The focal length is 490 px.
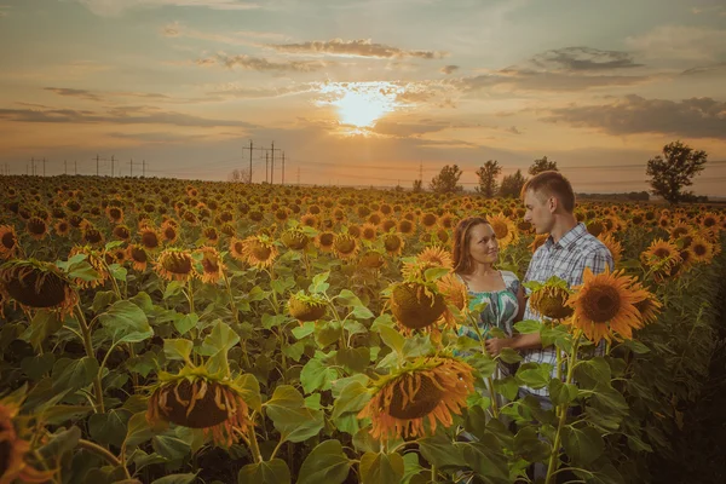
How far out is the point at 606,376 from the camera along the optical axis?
7.63ft

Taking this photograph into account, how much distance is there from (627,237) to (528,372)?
44.5ft

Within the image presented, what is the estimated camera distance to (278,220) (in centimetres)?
1065

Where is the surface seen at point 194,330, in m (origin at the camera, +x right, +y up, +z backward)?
(-1.39, -0.73, -4.05)

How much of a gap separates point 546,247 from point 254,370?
104 inches

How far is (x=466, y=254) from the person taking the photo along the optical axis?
166 inches

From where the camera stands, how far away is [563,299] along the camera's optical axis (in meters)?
2.48

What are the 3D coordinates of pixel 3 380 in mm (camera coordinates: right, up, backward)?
(-2133, -821, -2924)

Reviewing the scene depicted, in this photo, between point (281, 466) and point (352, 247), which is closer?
point (281, 466)

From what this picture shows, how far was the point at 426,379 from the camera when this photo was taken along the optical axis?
1.44 metres

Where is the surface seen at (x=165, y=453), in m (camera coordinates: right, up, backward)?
(-0.69, -0.74, -1.73)

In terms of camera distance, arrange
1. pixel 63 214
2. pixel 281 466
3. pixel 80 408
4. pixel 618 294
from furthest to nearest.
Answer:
pixel 63 214 > pixel 618 294 > pixel 281 466 > pixel 80 408

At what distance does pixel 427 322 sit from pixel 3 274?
1.66 m

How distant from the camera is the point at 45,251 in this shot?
7.11 meters

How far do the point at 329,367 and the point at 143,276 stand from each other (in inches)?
186

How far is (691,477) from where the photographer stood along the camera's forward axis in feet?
14.3

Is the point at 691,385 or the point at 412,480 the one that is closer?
the point at 412,480

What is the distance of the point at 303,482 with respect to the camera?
1.62 metres

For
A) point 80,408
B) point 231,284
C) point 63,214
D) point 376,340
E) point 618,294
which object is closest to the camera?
point 80,408

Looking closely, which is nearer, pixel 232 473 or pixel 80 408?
pixel 80 408

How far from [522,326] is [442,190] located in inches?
2797

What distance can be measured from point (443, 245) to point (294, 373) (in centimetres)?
358

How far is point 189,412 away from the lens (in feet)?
4.15
